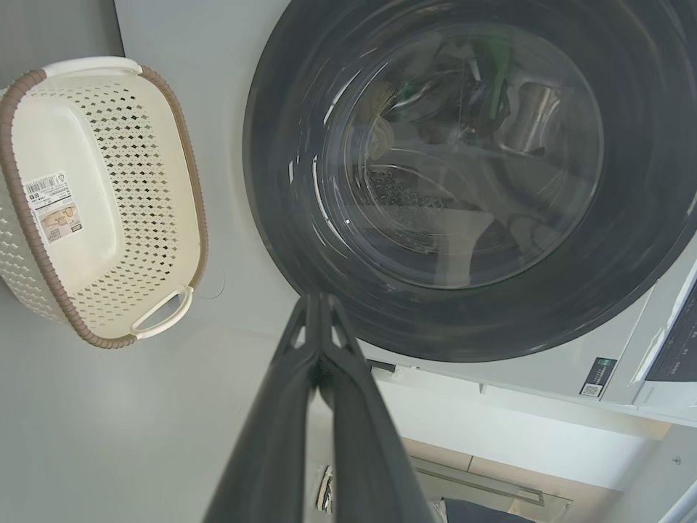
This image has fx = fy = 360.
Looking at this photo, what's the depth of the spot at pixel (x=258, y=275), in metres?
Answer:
about 0.524m
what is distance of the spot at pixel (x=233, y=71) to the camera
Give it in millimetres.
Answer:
about 405mm
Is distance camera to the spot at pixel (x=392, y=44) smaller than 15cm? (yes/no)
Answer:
no
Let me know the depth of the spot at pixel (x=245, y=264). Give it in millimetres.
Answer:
about 519mm
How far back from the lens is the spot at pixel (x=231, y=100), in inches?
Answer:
about 16.5in
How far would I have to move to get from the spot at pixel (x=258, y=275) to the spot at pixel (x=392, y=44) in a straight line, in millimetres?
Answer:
about 348mm
